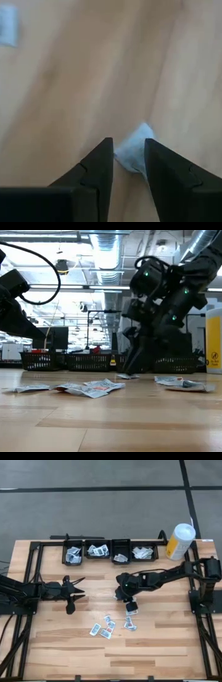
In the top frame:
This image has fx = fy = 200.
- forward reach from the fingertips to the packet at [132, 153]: 0.3 inches
